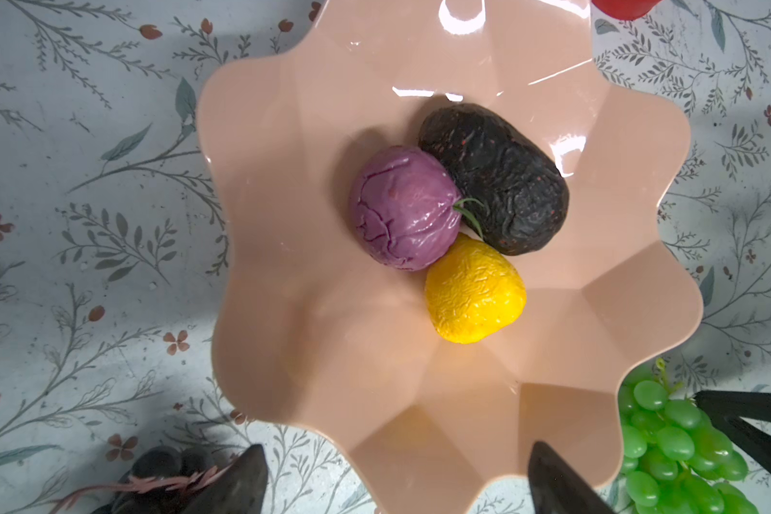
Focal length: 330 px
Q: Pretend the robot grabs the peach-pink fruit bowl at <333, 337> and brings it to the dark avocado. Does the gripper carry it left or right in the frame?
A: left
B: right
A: B
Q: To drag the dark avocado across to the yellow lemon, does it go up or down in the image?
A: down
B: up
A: A
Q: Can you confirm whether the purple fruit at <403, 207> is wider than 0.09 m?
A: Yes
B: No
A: B
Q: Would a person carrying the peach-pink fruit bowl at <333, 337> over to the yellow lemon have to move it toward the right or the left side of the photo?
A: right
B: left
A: A
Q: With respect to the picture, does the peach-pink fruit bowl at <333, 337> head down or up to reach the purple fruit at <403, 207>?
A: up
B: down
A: A
